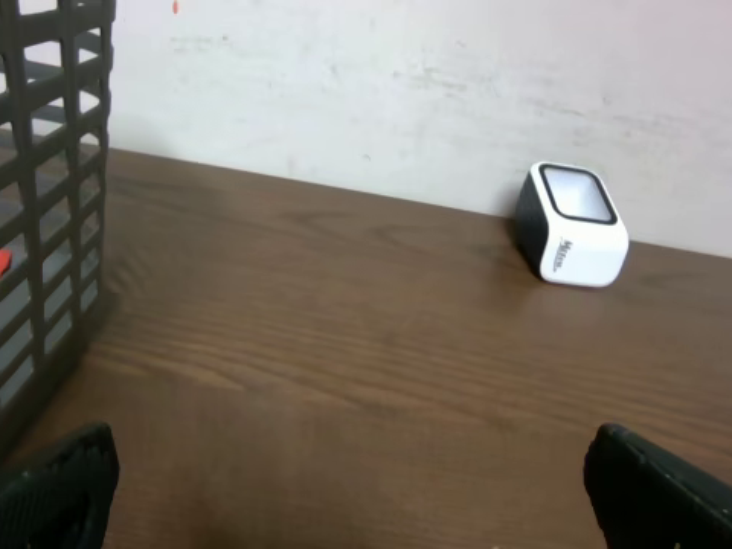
Q1. Quick one: depth of the spot at (x=572, y=500)? Measure in cm.
A1. 29.3cm

Q2. the spot at (x=203, y=357) further than 80cm from cam
Yes or no?
A2. No

Q3. which of the spot at (x=560, y=173) and the spot at (x=171, y=275) does the camera see from farther away
A3. The spot at (x=560, y=173)

Q4. The spot at (x=12, y=421) or the spot at (x=622, y=443), farther from camera?
A4. The spot at (x=12, y=421)

Q5. Tell me how far it is between the spot at (x=266, y=46) and the spot at (x=203, y=357). Measure in cm.
A5. 36.0cm

Q6. Estimate the real-world distance between the spot at (x=12, y=421) and the spot at (x=622, y=443). Measure in cm.
A6. 25.7cm

Q7. How far is the spot at (x=266, y=46) from me, looking through this camera? Measure in cm.
A7. 52.6cm

